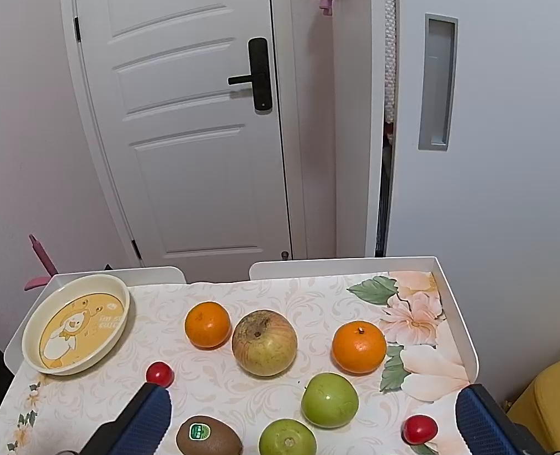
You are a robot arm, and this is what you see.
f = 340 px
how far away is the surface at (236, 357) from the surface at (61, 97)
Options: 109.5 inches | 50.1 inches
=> 50.1 inches
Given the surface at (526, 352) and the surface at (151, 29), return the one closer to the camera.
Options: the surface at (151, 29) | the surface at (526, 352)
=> the surface at (526, 352)
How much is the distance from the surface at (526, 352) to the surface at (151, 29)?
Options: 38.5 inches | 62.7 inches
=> 62.7 inches
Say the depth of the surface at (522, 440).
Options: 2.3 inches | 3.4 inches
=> 2.3 inches
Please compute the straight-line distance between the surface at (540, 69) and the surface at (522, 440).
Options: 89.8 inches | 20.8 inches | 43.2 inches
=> 20.8 inches
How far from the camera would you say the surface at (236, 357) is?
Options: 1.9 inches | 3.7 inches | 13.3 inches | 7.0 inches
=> 13.3 inches
